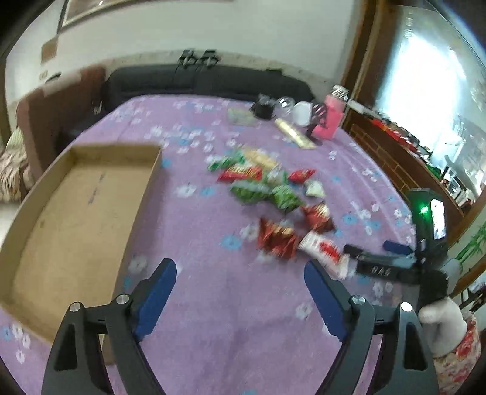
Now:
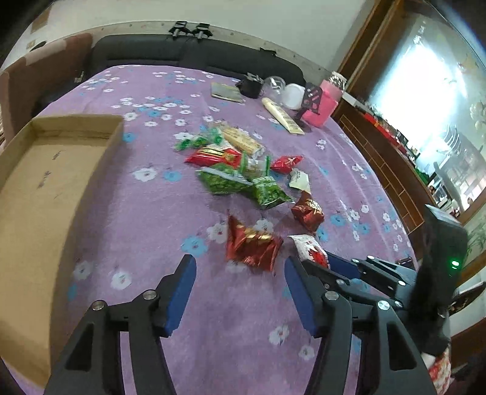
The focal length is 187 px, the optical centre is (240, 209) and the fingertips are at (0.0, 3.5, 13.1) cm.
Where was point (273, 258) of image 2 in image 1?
[293, 248]
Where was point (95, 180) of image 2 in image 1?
[145, 196]
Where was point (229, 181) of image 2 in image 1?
[254, 192]
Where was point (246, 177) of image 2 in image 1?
[268, 188]
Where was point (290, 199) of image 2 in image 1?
[305, 204]
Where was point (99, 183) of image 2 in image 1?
[147, 199]
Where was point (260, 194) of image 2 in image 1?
[279, 200]
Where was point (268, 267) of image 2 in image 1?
[290, 255]
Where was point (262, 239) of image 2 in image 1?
[285, 234]
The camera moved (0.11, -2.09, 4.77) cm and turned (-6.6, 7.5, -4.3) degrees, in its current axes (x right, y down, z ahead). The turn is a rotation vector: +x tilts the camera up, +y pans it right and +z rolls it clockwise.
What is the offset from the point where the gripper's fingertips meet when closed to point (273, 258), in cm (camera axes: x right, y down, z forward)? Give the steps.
Match in image 1: (293, 248)
Lens distortion: small
Without the rotation = (293, 248) rotated by (6.6, -7.5, 4.3) degrees = (265, 228)
Shift in y = 228 - 258 = -30 px
Pixels from centre = 228 - 209 = 19 px
Depth = (focal length × move down - pixels from centre × move ahead) / shift = (187 × (-2.09) - 19 × 4.77) / (-30) = (-390.83 - 90.63) / (-30) = -481.46 / (-30) = 16.0 cm
Right of the camera ≈ 3.0 cm
Down from the camera ≈ 4.3 cm
From the fingertips = (right, down, depth) - fingertips = (3.0, 4.3, 16.0) - (0.0, 3.5, 13.1) = (3.0, 0.8, 2.9) cm
Between the fingers? no
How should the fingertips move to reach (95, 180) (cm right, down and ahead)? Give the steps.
Match in image 1: (145, 196)
Lens distortion: too large to triangulate
Depth ≈ 14.0 cm
Right of the camera ≈ -14.0 cm
Down from the camera ≈ -2.8 cm
From the fingertips = (right, down, depth) - fingertips = (-14.0, -2.8, 14.0) - (0.0, 3.5, 13.1) = (-14.0, -6.3, 0.9) cm
Between the fingers? no
